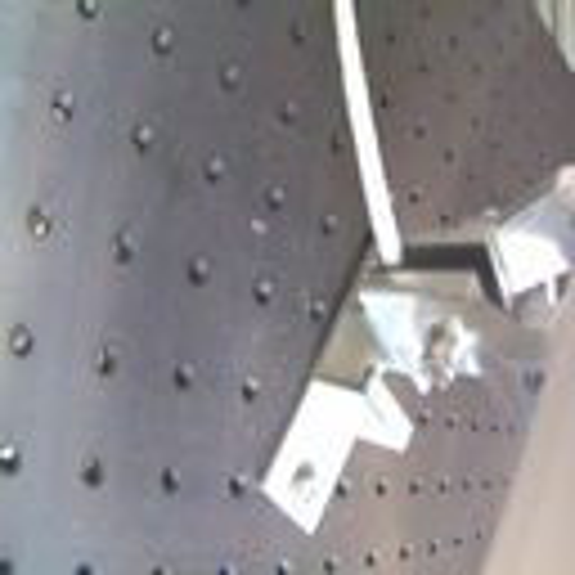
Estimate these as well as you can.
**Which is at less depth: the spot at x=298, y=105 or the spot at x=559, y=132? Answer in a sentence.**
It's the spot at x=298, y=105.

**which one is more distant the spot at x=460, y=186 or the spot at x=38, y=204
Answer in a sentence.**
I think the spot at x=460, y=186.

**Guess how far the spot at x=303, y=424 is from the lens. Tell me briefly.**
Roughly 16.5 centimeters from the viewpoint.

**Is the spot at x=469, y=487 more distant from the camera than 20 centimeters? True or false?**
True.

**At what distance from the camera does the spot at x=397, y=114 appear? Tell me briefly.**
Around 20.0 centimeters.

